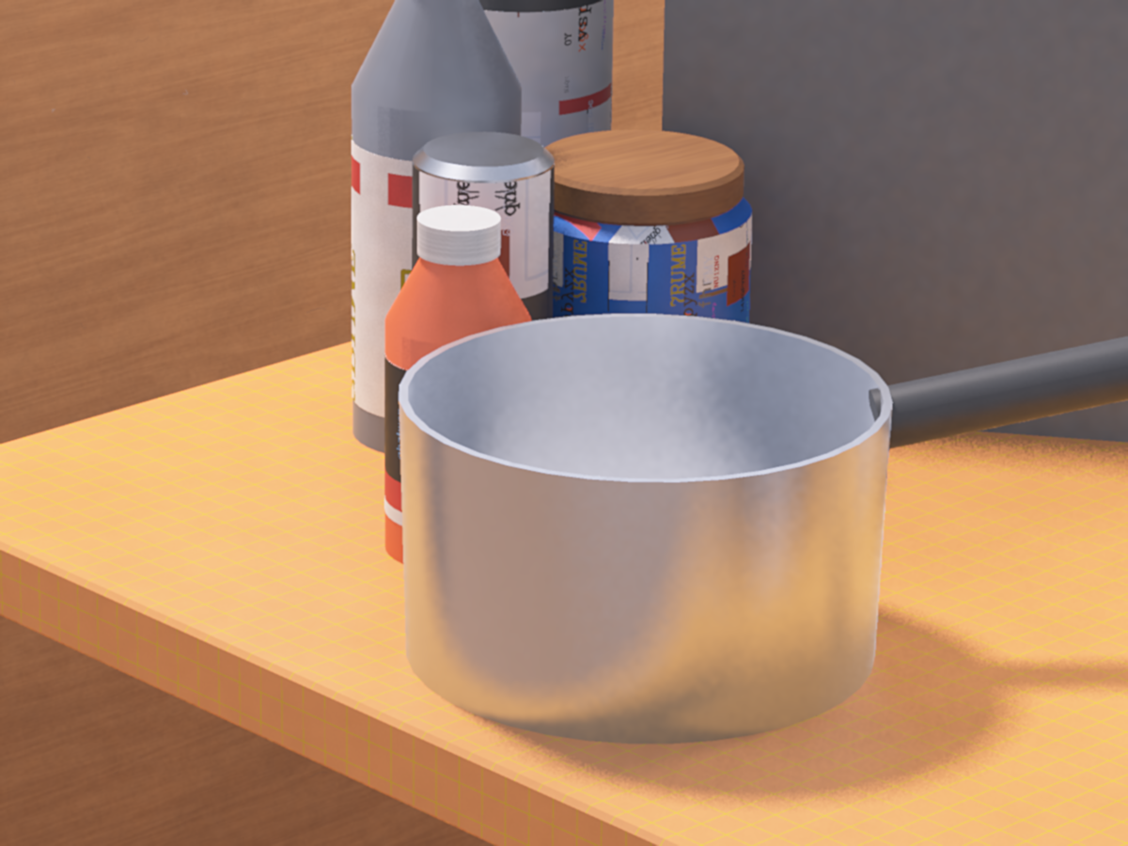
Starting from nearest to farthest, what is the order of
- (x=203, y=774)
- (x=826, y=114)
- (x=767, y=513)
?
(x=767, y=513) → (x=826, y=114) → (x=203, y=774)

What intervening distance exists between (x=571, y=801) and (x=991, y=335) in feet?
1.28

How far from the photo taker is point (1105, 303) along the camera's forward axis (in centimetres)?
185.9

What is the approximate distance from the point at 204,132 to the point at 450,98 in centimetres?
50.7

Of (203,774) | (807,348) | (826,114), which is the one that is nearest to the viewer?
(807,348)

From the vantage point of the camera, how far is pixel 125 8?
2.24 metres

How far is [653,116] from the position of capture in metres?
2.51

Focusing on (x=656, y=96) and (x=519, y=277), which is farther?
(x=656, y=96)

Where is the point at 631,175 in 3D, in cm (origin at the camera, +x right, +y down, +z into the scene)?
(2.5, -9.4, 180.3)

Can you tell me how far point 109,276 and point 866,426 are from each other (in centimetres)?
68.6

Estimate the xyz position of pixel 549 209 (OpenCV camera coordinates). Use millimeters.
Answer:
(-5, -80, 1775)

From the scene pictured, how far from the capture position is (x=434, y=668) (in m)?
1.63

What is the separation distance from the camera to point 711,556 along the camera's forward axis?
5.170 feet

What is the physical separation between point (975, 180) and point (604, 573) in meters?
0.34

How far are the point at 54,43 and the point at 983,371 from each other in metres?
0.70

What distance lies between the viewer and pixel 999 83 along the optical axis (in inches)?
72.31

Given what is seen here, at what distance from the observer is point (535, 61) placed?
1.91 m

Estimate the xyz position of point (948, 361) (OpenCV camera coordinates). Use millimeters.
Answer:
(152, -24, 1879)

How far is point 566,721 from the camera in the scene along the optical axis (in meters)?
1.60

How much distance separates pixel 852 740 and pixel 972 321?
0.31 meters

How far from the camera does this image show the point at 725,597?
62.32 inches

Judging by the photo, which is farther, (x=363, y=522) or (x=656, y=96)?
(x=656, y=96)
